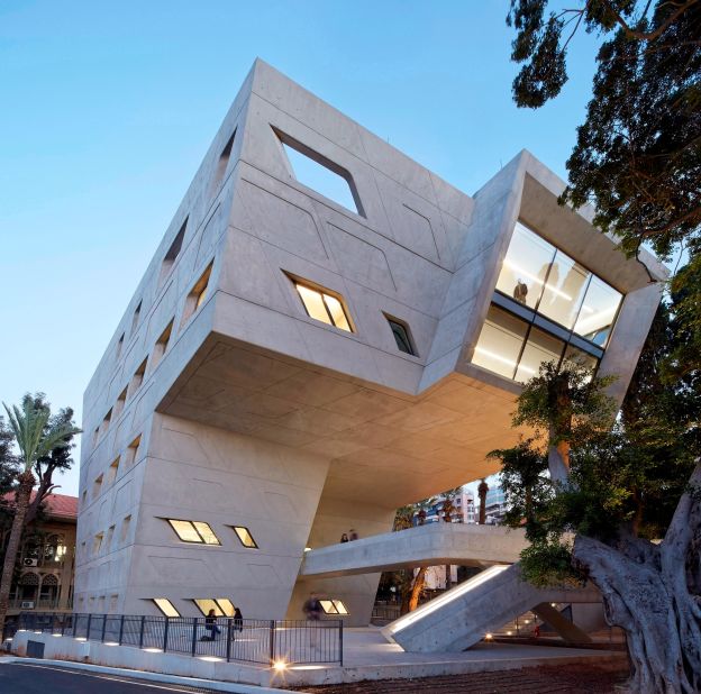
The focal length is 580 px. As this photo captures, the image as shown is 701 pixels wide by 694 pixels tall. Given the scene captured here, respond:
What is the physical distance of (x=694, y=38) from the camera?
11531 mm

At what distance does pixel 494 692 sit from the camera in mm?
11555

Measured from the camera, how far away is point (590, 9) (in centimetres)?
1078

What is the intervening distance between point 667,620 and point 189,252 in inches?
748

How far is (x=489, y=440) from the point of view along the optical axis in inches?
985

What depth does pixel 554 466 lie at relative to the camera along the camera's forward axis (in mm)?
14695

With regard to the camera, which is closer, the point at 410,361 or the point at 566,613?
the point at 410,361

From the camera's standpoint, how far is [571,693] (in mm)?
12195

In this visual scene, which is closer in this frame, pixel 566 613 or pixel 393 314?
pixel 393 314

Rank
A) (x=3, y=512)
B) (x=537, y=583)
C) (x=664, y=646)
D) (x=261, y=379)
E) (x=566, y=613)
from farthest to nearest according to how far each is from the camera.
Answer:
(x=3, y=512), (x=566, y=613), (x=261, y=379), (x=537, y=583), (x=664, y=646)

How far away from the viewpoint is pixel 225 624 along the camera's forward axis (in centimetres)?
1334

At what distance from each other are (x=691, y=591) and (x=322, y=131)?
16.8m

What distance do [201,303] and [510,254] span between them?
11038mm

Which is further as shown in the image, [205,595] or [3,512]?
[3,512]

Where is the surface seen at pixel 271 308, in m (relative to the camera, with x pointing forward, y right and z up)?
(17.42, -2.39, 1.17)

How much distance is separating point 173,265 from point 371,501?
1711 cm

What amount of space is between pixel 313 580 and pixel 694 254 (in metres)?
22.9

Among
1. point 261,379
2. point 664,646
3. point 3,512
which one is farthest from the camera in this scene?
point 3,512

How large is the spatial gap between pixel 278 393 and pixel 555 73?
498 inches

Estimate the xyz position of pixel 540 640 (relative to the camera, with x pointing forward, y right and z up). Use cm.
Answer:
(2252, 742, -1144)

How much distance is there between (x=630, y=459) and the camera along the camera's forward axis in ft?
44.1

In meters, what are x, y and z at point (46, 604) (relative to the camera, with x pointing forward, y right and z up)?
(50.94, -26.78, -22.72)

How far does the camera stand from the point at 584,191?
1352 centimetres
